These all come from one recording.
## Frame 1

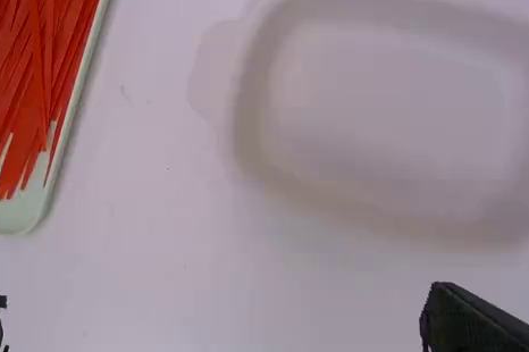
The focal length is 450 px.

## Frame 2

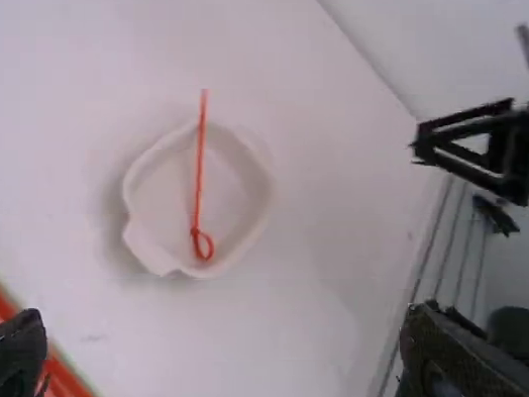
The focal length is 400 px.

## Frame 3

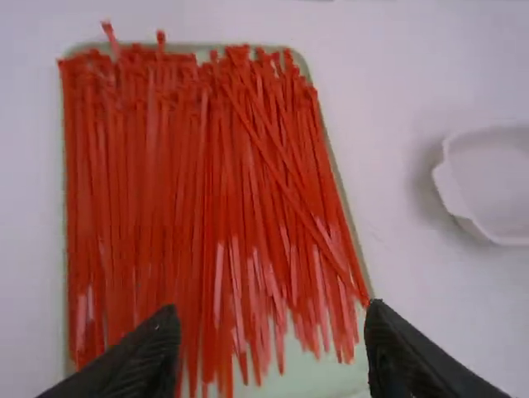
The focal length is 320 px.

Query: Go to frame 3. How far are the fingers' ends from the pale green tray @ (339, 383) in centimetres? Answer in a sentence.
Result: The gap is 22.9 cm.
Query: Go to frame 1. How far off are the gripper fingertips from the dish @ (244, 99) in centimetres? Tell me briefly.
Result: About 21.6 cm from the dish @ (244, 99).
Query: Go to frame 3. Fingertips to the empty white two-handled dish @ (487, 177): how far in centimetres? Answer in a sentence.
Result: That's about 41.5 cm.
